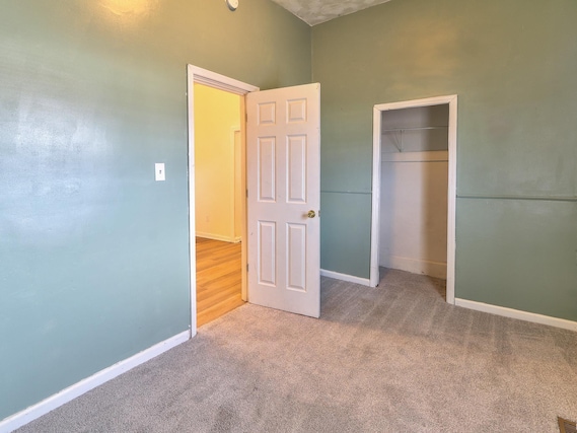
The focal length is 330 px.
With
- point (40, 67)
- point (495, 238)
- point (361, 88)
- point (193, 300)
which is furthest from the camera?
point (361, 88)

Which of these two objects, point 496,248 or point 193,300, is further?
point 496,248

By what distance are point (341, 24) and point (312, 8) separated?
42cm

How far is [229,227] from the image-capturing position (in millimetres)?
6160

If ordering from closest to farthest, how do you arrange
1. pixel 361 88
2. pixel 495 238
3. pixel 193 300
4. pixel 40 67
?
pixel 40 67 → pixel 193 300 → pixel 495 238 → pixel 361 88

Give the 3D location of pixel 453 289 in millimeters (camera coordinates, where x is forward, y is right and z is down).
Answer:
(3257, 1591, 705)

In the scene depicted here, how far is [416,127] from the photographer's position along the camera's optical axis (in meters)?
4.21

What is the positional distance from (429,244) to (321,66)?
2.56 metres

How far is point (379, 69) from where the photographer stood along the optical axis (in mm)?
3529

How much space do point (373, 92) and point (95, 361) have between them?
11.3 ft

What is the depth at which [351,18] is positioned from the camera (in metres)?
3.66

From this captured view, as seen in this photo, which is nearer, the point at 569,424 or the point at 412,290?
the point at 569,424

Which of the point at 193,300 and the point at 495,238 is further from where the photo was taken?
the point at 495,238

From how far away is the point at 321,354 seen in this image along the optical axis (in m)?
2.33

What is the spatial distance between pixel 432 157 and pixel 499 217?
138 centimetres

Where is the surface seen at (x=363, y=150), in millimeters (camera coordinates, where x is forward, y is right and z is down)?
(3696, 826, -730)

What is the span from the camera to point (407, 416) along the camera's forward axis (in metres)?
1.74

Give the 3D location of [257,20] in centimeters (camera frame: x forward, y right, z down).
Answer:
(306, -30, -181)

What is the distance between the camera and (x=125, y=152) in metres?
2.04

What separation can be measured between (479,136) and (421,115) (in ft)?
4.14

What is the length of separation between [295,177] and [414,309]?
65.6 inches

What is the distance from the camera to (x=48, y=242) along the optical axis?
172 centimetres

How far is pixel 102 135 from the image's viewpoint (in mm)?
1922
